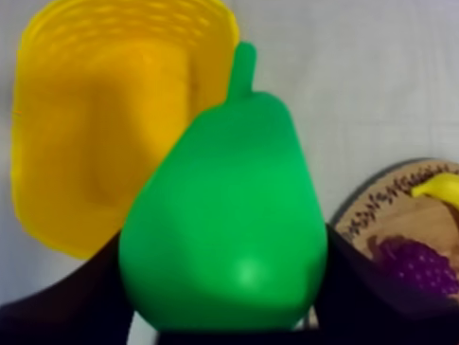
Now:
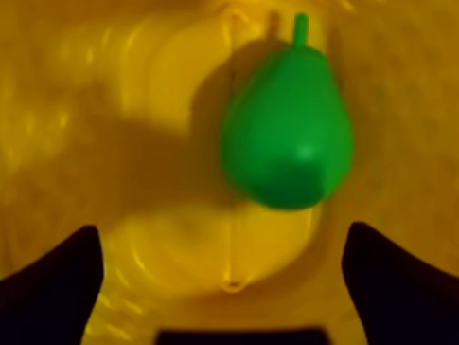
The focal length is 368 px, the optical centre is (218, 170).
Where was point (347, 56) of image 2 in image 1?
[199, 72]
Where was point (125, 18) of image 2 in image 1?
[88, 57]
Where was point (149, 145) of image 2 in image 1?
[97, 123]
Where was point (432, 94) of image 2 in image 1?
[221, 74]
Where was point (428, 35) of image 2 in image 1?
[217, 47]
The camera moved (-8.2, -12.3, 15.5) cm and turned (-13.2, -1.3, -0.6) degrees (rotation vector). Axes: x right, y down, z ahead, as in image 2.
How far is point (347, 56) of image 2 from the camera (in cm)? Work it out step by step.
Same point in image 1: (199, 72)
Lens distortion: too large to triangulate
Estimated depth ≈ 18.6 cm
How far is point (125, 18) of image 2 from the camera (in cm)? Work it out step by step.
Same point in image 1: (88, 57)
Lens distortion: too large to triangulate
Estimated depth ≈ 16.9 cm
